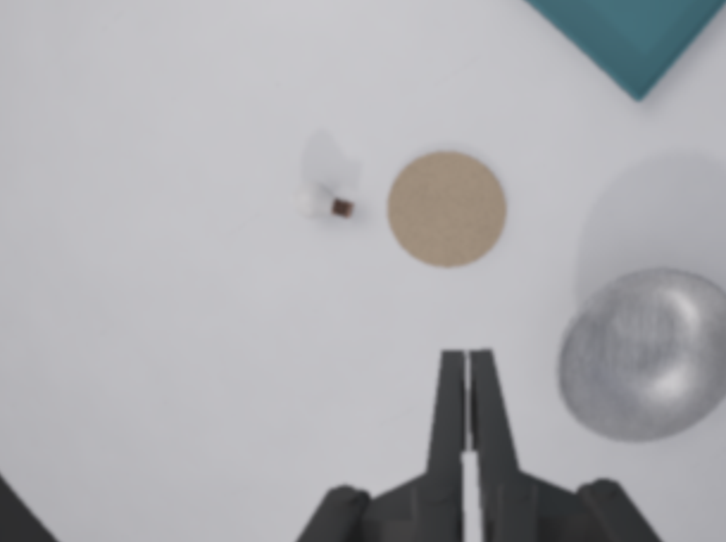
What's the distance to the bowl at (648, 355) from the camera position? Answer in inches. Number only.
16.9
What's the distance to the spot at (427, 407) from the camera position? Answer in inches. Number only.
19.3
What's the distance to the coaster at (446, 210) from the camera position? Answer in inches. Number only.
16.7
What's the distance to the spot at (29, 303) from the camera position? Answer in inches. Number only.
21.9
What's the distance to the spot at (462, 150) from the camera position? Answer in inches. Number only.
16.1
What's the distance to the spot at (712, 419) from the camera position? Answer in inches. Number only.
17.5
